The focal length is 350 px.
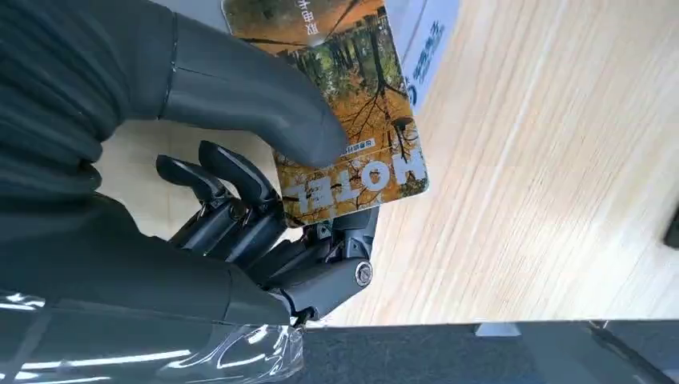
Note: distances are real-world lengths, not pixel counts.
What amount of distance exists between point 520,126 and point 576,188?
9.3 centimetres

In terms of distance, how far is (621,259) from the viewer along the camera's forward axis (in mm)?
345

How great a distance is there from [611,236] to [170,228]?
0.373 m

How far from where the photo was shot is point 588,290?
1.138 feet

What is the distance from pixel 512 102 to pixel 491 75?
26 mm

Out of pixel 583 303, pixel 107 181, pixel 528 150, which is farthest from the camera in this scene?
pixel 583 303

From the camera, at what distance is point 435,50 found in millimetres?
186

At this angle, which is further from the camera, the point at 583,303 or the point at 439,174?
the point at 583,303

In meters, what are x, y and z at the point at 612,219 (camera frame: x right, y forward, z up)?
(0.248, 0.312, -0.023)

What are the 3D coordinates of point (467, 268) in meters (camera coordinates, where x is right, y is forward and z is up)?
(0.098, 0.267, -0.057)

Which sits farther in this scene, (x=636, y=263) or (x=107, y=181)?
(x=636, y=263)

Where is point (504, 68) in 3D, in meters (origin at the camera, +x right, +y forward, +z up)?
(0.099, 0.208, 0.076)

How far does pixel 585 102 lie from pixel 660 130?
0.340 feet

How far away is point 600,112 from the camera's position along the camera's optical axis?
253 mm

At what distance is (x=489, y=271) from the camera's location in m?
0.278

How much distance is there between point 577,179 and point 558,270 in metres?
0.091

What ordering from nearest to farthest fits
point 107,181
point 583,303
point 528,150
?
point 107,181 → point 528,150 → point 583,303

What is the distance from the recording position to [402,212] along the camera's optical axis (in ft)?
0.730

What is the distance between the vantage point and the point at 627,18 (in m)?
0.227

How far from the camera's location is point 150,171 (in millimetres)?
175

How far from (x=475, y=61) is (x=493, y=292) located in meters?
0.192

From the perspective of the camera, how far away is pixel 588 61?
0.752ft

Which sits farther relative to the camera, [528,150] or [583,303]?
[583,303]
